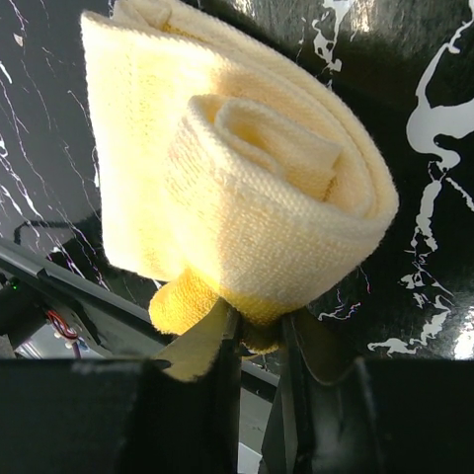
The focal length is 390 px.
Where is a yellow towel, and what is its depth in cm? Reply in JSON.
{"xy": [247, 187], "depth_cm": 9.6}
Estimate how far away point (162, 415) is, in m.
0.041
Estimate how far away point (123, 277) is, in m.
0.288
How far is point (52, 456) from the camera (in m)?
0.030
